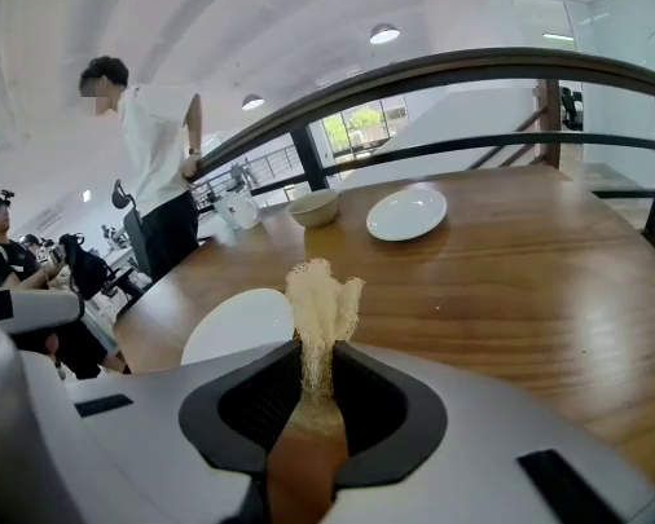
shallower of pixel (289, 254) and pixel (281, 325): Pixel (281, 325)
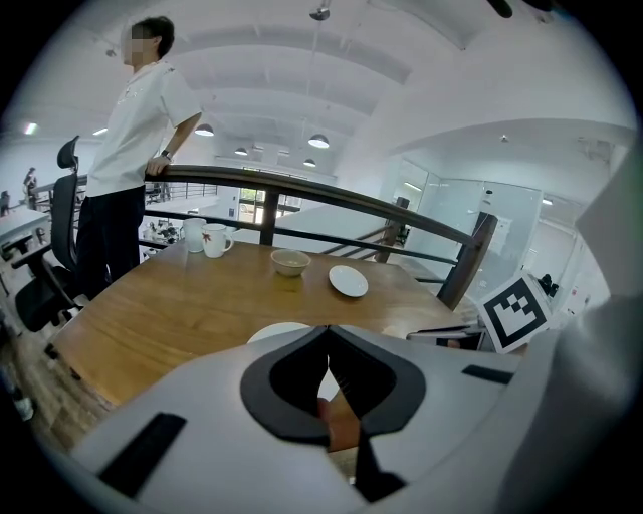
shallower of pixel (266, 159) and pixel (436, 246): Pixel (436, 246)
